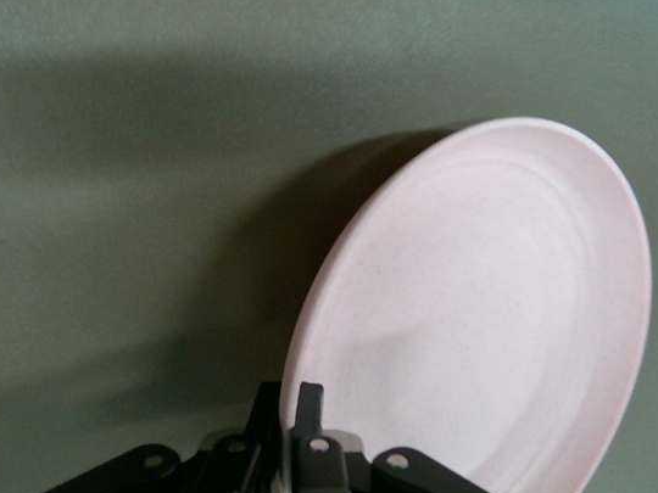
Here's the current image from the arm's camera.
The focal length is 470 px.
Give the depth of pixel column 7, row 276 relative to the camera. I need it in millimetres. Number only.
129
Depth-wise, how much farther is pixel column 495, row 431 than pixel column 152, row 359 in millimetres? Number only.
74
Let me know the depth of pixel column 358, row 95. I need it in millimetres. Number only.
158
Pixel column 624, row 458 or pixel column 590, row 408: which one is farther away from the camera?
pixel column 624, row 458
Where along the depth axis is pixel column 53, row 393, counting from the camera in millimetres? Number only.
142
Taking depth into account, what's the distance between pixel column 495, row 431 and pixel column 624, row 458 in millimetres? Number only.
143
